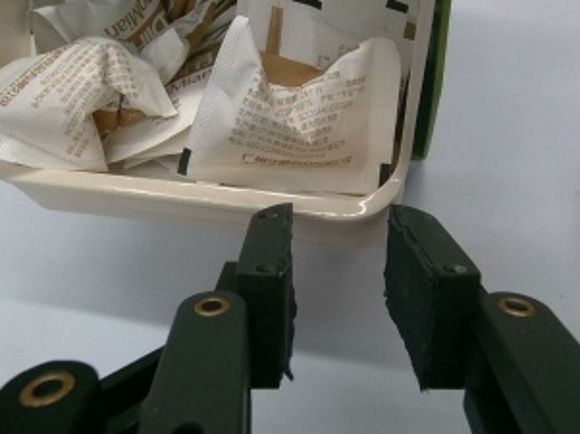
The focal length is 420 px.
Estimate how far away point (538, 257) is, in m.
0.152
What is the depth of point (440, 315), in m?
0.073
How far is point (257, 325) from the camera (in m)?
0.073
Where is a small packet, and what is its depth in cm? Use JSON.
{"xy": [22, 120], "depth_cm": 9.7}
